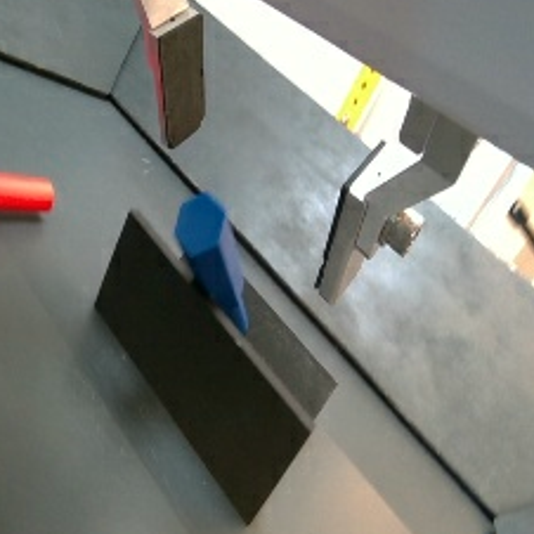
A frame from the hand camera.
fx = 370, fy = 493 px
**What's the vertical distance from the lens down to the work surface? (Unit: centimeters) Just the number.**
12.2

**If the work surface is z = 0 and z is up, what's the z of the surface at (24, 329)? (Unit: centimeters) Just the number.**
0.0

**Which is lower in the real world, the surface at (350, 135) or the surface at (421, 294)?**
surface at (421, 294)

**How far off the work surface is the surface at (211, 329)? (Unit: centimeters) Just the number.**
4.2

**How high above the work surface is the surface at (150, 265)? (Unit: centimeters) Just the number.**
3.8

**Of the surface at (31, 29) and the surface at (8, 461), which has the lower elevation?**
surface at (8, 461)

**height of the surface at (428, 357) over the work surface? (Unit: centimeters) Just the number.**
4.6

